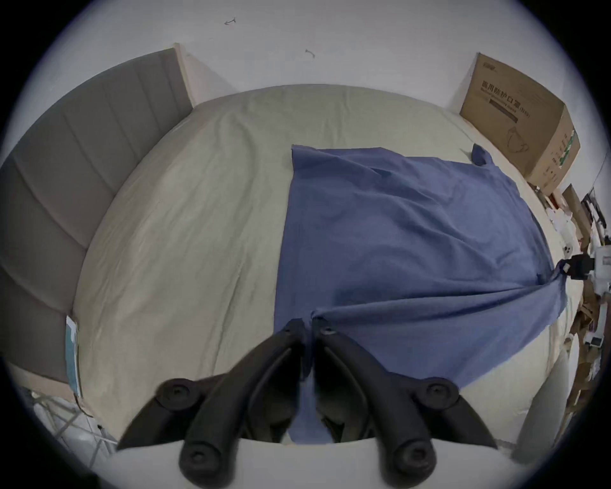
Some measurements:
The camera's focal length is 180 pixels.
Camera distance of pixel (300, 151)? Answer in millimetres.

241 mm

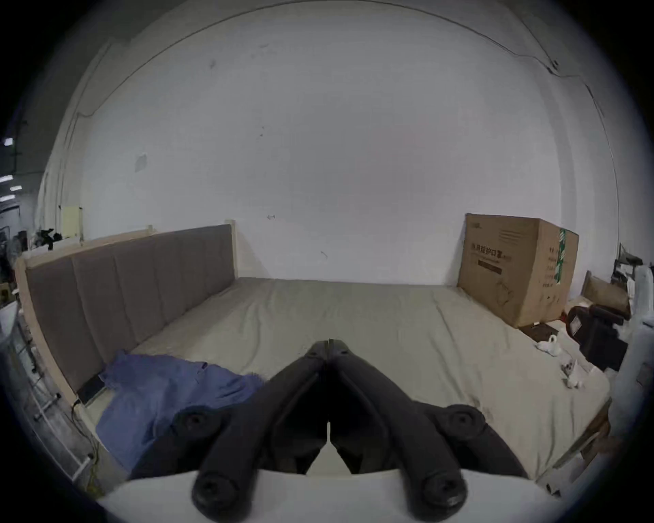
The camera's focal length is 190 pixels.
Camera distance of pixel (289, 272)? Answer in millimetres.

1200 mm

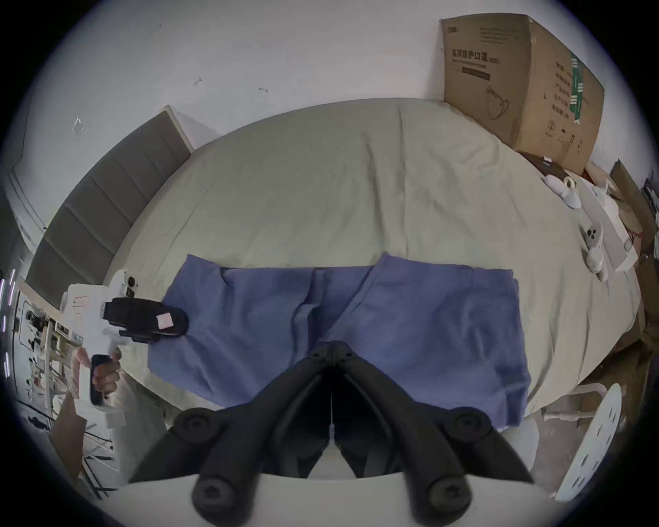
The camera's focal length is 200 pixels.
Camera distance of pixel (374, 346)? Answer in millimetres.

169 mm

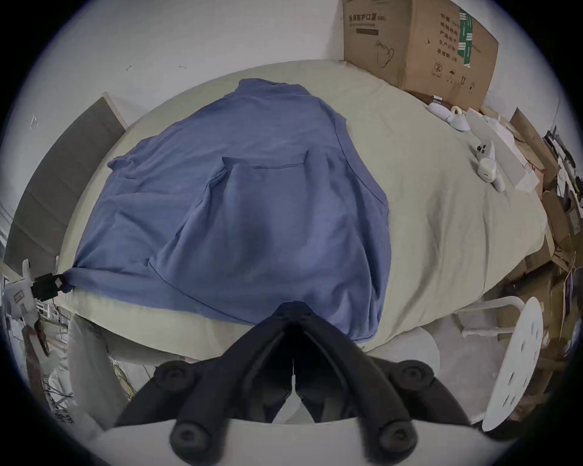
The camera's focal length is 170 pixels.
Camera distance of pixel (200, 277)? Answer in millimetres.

155 mm

